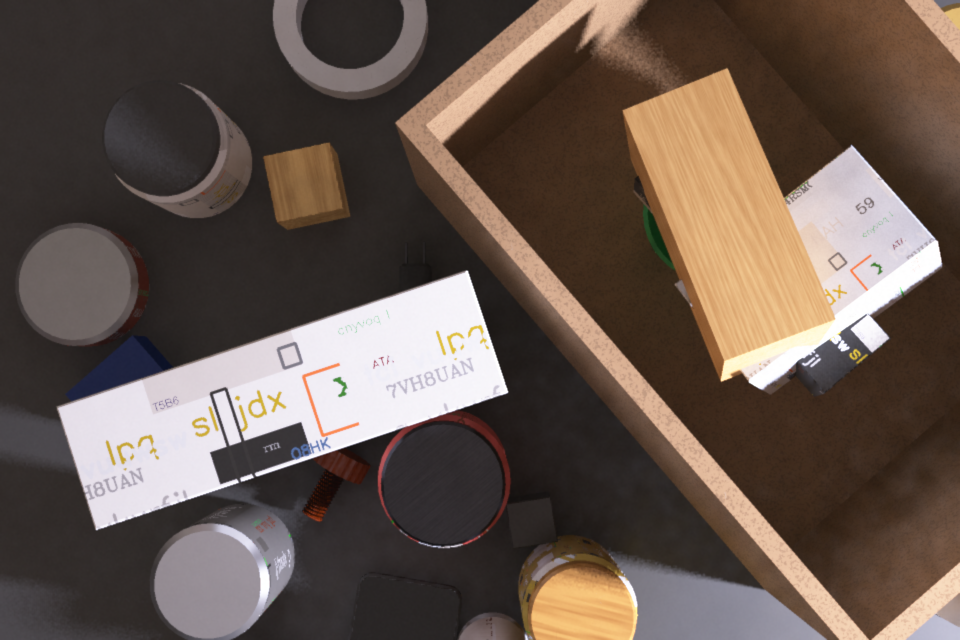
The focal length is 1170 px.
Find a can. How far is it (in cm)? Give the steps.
Location: (222, 572)
Edges: (181, 531), (262, 611)
Apparent span = sqrt((262 - 181)**2 + (611 - 531)**2) = 114 px
Physical span ~ 7.0 cm
Depth = focal length * physical span / apparent span = 1170 * 7.0 / 114 = 71.8 cm
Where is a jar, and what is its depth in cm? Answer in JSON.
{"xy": [575, 593], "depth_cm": 72.4}
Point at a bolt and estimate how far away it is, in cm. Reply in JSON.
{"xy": [333, 479], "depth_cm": 80.9}
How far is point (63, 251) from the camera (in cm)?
80.3
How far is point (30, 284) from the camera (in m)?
0.803
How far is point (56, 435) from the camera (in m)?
0.834
